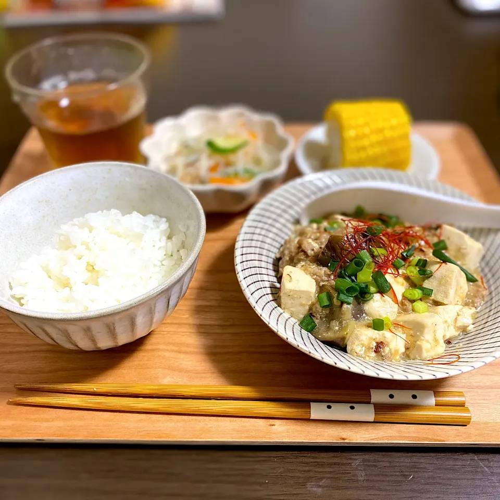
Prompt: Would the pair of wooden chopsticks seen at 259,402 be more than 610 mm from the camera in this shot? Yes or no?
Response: no

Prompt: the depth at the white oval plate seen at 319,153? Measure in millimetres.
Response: 492 mm

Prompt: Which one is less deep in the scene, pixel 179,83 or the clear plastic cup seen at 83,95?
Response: the clear plastic cup seen at 83,95

